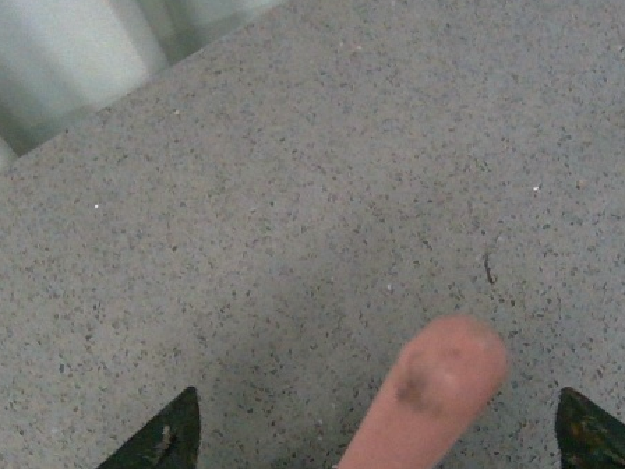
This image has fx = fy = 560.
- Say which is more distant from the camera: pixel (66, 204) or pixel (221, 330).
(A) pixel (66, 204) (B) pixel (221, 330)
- A
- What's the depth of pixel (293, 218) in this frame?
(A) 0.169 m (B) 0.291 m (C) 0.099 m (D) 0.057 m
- B
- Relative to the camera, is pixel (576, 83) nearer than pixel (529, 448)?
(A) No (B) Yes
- A
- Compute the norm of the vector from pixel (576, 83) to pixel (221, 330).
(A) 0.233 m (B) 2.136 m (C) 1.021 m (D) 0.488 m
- A
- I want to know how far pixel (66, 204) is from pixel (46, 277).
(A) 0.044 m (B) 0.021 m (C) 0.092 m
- A
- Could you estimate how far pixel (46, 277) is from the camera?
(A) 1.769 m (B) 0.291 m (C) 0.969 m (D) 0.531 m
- B
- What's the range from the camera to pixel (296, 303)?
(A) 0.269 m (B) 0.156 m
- A
